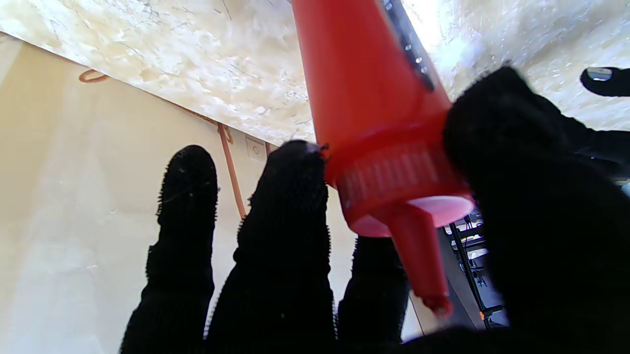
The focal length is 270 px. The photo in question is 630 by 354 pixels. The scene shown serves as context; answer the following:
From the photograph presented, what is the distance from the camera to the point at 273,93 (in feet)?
1.130

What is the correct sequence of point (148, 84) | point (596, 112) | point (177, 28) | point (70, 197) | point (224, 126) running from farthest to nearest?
point (596, 112), point (224, 126), point (148, 84), point (177, 28), point (70, 197)

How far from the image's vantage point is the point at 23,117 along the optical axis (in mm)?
210

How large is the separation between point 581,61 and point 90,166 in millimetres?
601

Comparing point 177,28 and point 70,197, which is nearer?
point 70,197

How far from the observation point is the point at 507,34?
30.1 centimetres

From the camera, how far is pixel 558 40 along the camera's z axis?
0.319 metres

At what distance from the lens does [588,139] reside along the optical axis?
0.695 feet

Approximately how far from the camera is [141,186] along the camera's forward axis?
0.259 m

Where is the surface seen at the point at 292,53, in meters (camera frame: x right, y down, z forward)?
(-0.011, -0.131, 0.290)

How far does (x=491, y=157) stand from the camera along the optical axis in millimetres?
56

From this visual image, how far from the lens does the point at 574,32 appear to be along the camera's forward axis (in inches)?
12.19

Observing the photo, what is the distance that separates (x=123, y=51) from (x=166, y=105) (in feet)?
0.260

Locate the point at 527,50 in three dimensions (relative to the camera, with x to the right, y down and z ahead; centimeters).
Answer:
(27.9, -15.6, 33.0)

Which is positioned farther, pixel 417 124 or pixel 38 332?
pixel 38 332

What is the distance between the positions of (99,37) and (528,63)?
0.497 meters

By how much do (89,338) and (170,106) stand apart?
25.1cm

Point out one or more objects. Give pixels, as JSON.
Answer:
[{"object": "red bottle", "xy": [374, 108]}]
